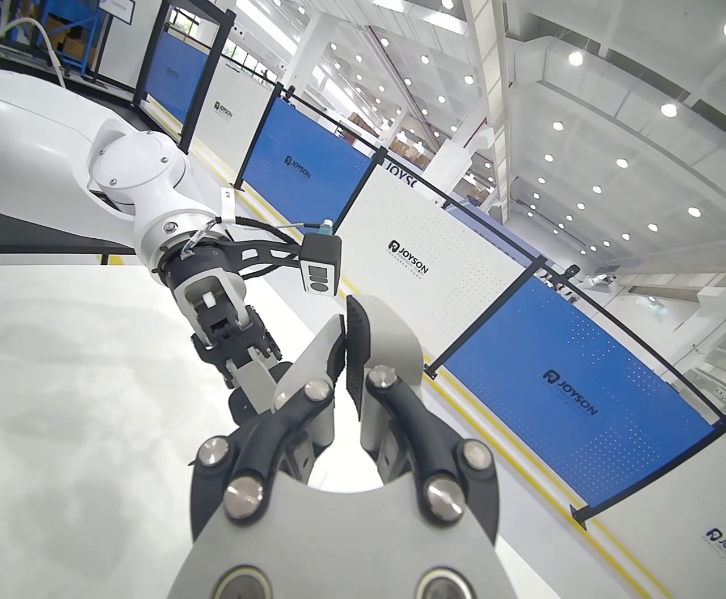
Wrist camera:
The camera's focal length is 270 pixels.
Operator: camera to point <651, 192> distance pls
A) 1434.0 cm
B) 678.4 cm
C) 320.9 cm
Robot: C
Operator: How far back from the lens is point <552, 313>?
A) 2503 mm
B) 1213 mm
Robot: B
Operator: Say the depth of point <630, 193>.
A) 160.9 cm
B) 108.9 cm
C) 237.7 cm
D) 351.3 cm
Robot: D
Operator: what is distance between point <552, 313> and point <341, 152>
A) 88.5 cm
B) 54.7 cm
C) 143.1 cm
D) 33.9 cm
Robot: C
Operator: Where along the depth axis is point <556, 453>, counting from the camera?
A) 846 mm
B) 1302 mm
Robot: B
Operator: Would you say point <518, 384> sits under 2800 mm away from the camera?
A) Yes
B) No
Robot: A
